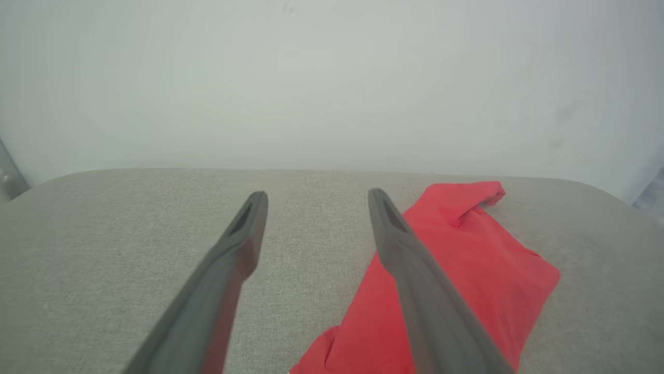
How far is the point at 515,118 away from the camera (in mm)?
628

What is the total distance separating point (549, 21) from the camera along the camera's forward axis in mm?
521

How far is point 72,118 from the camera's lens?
519mm

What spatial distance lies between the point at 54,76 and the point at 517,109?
3.357ft

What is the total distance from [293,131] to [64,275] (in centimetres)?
44.3

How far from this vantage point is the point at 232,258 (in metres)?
0.070

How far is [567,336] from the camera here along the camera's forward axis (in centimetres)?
22.4

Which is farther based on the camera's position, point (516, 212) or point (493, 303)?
point (516, 212)

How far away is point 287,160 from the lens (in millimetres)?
623

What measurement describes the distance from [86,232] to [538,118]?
0.914m

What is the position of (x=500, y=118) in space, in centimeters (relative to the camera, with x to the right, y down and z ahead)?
(42.7, -15.3, 62.5)

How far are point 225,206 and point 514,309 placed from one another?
1.073ft

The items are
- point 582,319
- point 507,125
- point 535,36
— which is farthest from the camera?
point 507,125

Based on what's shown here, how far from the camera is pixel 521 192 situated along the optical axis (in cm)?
44.7

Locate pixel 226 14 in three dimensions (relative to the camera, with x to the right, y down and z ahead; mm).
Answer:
(-189, -303, 458)

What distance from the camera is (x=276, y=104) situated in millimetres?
551

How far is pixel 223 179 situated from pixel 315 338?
284mm

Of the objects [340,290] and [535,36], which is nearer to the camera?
[340,290]

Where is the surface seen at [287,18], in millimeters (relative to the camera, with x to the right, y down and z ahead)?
(-79, -302, 472)

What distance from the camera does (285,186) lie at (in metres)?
0.395

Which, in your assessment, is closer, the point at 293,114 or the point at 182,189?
the point at 182,189

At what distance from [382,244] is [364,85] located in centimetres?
51.9

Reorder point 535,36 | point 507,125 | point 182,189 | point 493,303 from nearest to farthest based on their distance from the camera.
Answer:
point 493,303
point 182,189
point 535,36
point 507,125
